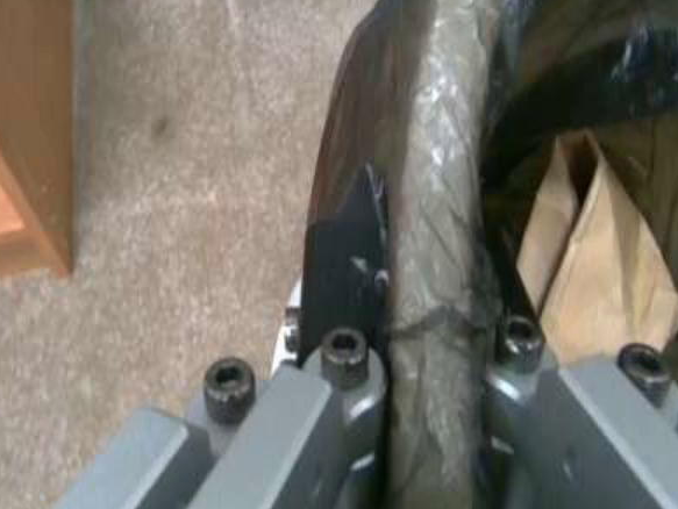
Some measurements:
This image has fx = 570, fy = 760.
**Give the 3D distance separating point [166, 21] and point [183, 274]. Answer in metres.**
Around 0.262 m.

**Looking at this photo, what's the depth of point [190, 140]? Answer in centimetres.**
About 59.1 cm.

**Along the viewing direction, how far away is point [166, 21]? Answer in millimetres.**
The camera is 658 mm from point [166, 21].

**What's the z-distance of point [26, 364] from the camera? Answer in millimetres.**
492 mm, roughly.

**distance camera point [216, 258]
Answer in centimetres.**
The camera is 53.8 cm from point [216, 258].

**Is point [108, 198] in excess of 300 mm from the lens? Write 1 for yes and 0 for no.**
1

